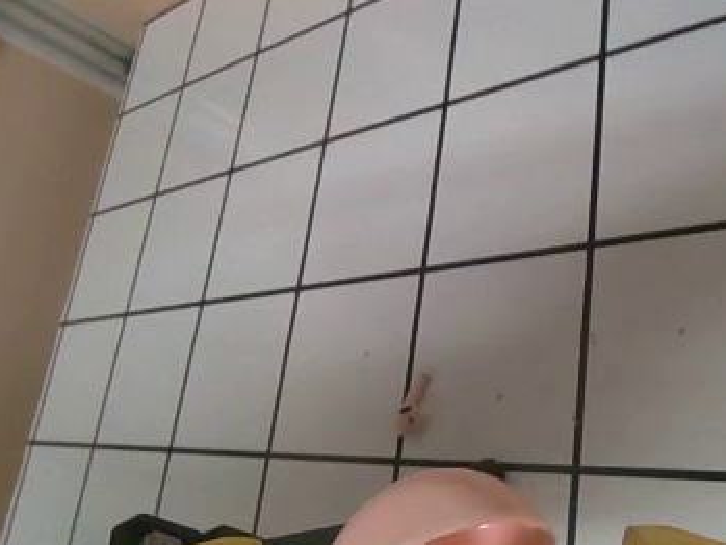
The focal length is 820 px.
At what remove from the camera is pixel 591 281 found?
0.359m

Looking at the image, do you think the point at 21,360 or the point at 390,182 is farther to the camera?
the point at 21,360

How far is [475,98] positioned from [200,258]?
243 mm

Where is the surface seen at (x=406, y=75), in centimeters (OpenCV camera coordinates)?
(2.7, -11.9, 49.8)

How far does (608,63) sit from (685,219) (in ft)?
0.323

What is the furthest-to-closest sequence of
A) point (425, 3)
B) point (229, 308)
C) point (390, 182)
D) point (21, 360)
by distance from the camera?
1. point (21, 360)
2. point (229, 308)
3. point (425, 3)
4. point (390, 182)

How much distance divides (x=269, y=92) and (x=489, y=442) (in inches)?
13.27

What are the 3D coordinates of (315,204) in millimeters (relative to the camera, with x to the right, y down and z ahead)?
(-29, -42, 520)

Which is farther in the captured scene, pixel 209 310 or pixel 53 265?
pixel 53 265

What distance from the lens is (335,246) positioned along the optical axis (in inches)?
19.35

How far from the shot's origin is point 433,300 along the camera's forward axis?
42.2cm

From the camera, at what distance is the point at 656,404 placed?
31.9 cm

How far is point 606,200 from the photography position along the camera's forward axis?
0.368m

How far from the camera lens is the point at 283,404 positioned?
479 millimetres

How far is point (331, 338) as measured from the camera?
0.468 metres

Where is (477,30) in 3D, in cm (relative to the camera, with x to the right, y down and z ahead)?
(6.6, -13.9, 46.7)

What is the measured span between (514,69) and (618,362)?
0.179 meters

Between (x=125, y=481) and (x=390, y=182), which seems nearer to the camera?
(x=390, y=182)

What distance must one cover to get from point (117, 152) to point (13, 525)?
1.058ft

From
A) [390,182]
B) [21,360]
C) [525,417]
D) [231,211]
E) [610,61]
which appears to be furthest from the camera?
[21,360]

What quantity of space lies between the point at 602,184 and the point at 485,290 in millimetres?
76

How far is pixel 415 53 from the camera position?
499mm

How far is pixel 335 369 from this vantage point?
0.457 meters
